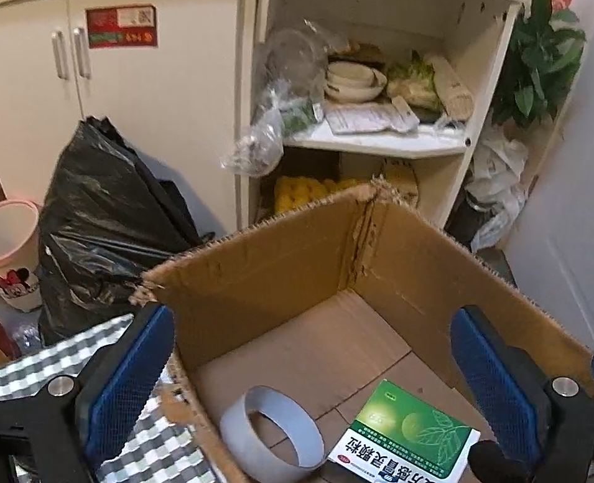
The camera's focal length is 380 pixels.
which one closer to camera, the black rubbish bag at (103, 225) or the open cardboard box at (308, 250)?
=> the open cardboard box
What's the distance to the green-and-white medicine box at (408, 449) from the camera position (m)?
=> 0.23 metres
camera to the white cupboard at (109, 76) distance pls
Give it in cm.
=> 61 centimetres
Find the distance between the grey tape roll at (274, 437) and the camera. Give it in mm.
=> 306 millimetres
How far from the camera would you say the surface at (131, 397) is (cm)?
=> 8 centimetres
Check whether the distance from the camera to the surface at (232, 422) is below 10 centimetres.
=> nope
